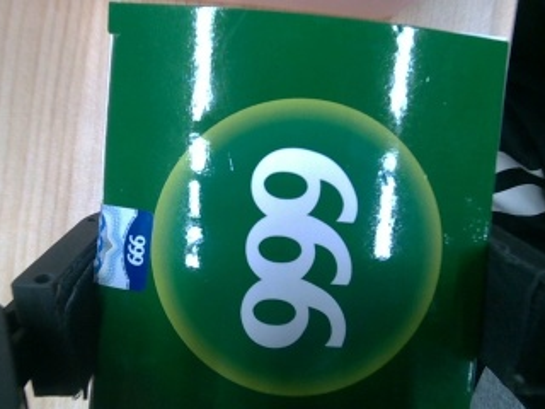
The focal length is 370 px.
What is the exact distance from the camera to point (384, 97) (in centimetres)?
7.3

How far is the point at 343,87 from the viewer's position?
72mm

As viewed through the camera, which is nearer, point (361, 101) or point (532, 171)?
point (361, 101)

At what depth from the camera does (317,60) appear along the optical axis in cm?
7.2

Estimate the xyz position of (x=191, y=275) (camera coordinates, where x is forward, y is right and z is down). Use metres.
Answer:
(0.071, -0.016, 0.014)

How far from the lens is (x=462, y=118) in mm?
75

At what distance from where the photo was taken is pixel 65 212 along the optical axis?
0.159 m

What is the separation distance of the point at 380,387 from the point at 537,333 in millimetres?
29

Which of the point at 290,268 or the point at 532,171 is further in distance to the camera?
the point at 532,171

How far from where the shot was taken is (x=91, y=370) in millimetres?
71

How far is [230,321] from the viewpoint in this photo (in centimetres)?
7.2

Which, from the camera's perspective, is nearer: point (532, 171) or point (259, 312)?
point (259, 312)

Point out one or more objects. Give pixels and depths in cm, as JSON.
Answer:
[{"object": "carton", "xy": [298, 128], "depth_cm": 7.2}]

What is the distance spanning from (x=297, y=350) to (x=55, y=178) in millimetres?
139

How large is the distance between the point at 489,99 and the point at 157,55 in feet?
0.213

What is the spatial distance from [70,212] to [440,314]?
15.0 cm

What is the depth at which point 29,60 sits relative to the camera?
0.508ft

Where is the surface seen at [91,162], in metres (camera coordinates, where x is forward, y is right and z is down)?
(0.159, -0.082, -0.019)
